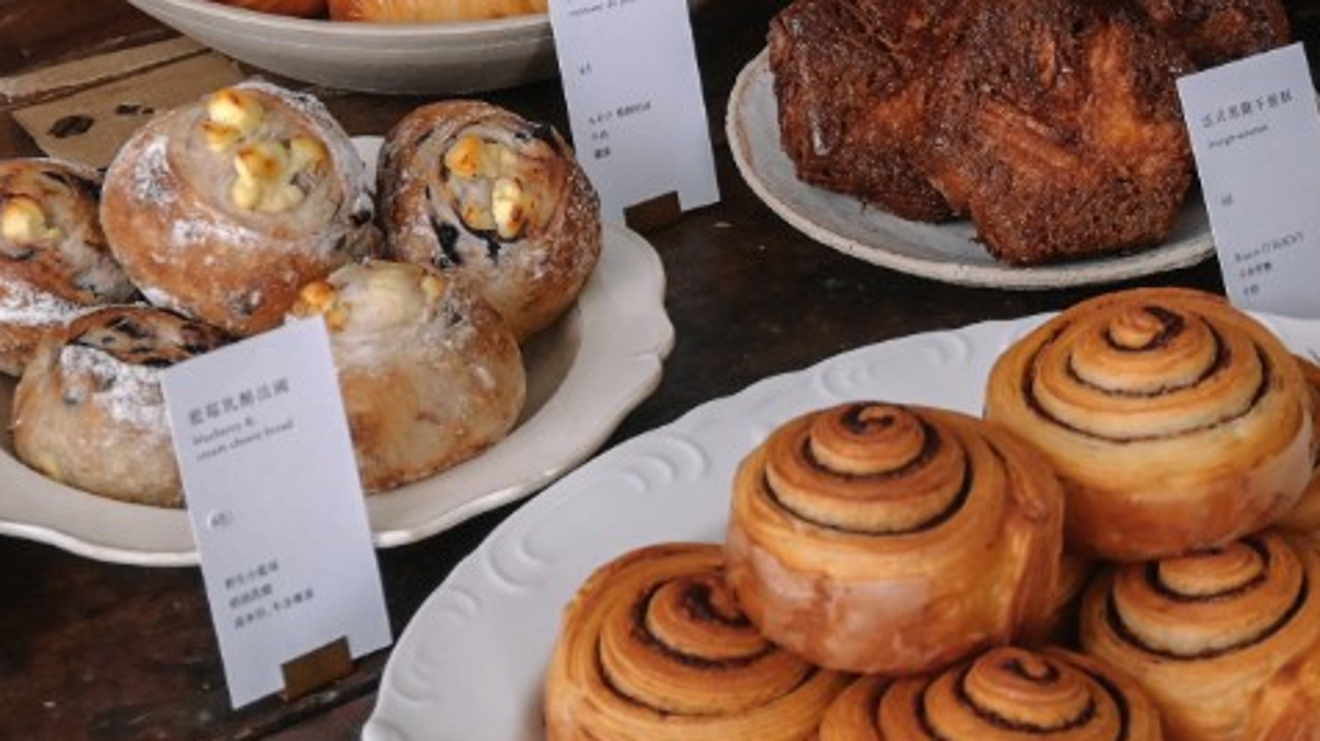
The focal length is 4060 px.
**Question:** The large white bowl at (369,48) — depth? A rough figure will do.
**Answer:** ~143 centimetres

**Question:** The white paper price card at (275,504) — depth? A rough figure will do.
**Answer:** ~117 centimetres

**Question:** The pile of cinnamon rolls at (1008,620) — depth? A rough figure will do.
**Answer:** ~110 centimetres

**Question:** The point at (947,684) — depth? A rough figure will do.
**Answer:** ~109 centimetres

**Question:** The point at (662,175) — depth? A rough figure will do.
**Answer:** ~141 centimetres

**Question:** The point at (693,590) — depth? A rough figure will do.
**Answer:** ~112 centimetres

